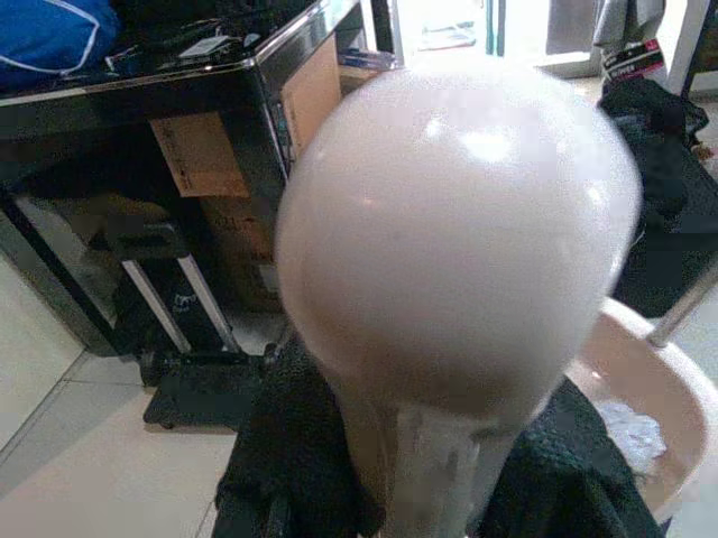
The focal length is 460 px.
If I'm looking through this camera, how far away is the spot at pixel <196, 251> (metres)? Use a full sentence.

From the lens, the spot at pixel <196, 251> is about 0.973 m away.

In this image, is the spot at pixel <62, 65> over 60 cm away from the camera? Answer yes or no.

yes

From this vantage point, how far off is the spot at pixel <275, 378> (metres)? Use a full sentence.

From the viewpoint of this photo, the spot at pixel <275, 378> is 0.067 m away.

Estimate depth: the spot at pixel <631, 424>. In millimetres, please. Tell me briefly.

The depth of the spot at pixel <631, 424> is 425 mm.

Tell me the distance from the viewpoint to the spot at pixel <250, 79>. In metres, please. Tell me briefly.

The depth of the spot at pixel <250, 79> is 0.637 m.

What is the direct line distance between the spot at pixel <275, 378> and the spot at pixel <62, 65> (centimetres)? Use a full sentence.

The distance of the spot at pixel <275, 378> from the spot at pixel <62, 65> is about 89.3 cm.

